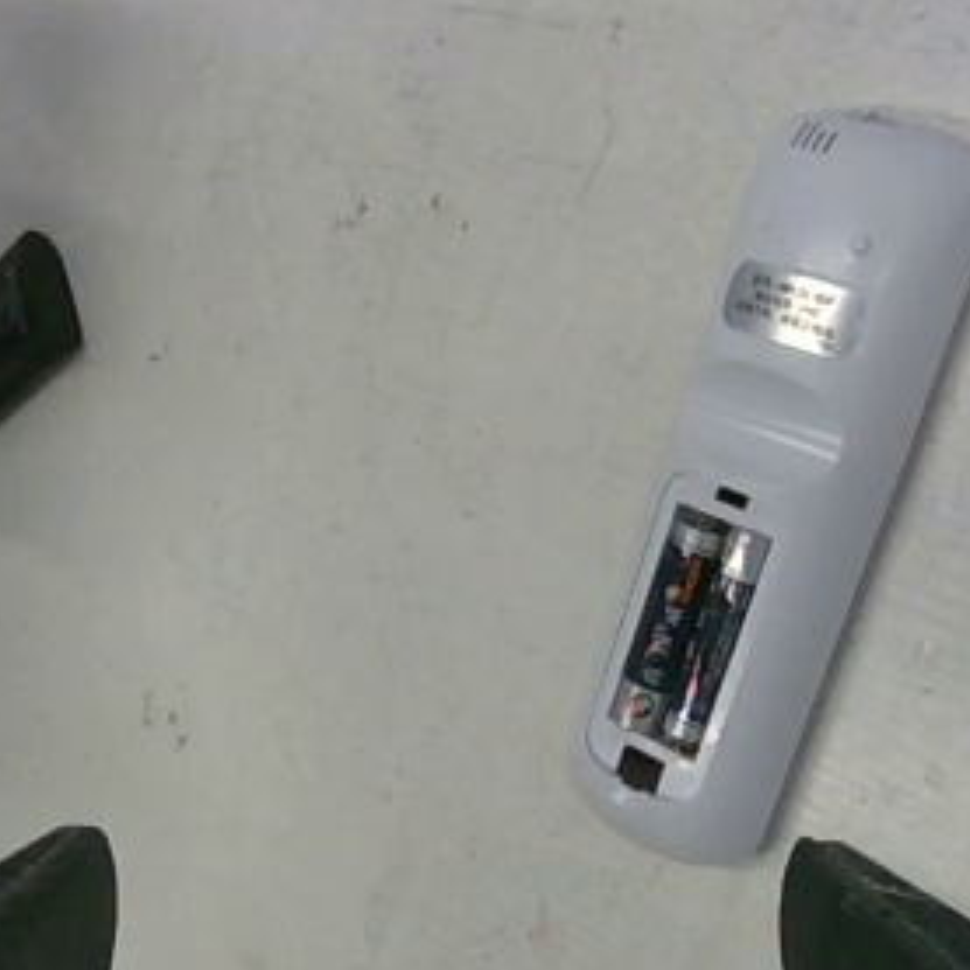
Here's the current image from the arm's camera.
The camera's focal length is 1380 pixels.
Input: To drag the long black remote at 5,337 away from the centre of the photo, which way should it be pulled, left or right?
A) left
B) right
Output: A)
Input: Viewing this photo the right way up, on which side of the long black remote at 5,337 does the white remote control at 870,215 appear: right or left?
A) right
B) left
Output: A)
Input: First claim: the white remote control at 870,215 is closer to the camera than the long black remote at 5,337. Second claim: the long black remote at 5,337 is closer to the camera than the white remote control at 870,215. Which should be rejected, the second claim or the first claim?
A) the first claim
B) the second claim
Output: B)
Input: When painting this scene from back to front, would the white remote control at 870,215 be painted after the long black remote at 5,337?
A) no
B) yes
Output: B)
